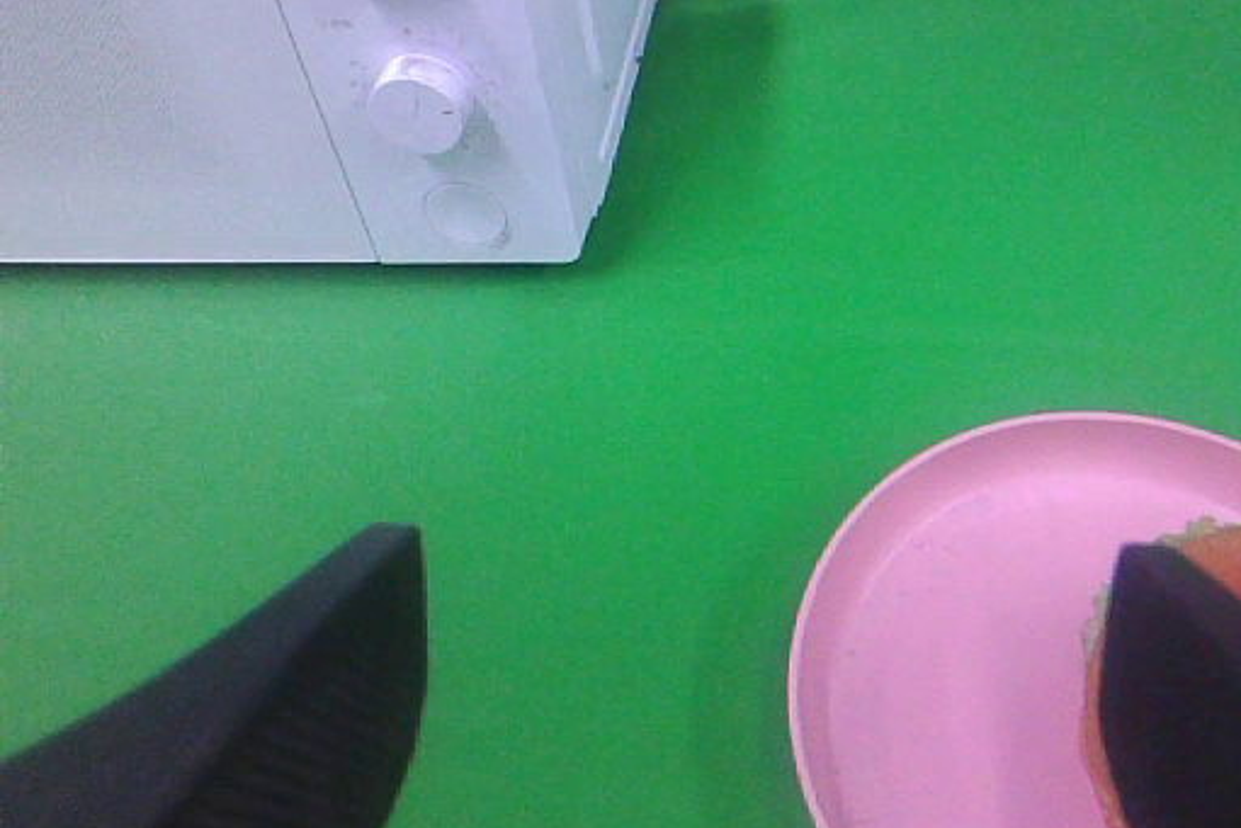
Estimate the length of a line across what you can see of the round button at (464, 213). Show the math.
True size ≈ 3.5 cm
Edge pixels: (426, 213), (506, 213)
Apparent size = 506 - 426 = 80 px
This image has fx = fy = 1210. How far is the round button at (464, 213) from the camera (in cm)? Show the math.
Depth = focal length * true size / apparent size = 1210 * 3.5 / 80 = 52.9 cm
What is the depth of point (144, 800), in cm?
6.8
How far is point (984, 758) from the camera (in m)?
0.378
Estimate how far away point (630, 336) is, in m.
0.521
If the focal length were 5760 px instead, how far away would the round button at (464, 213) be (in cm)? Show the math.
Depth = focal length * true size / apparent size = 5760 * 3.5 / 80 = 252.0 cm
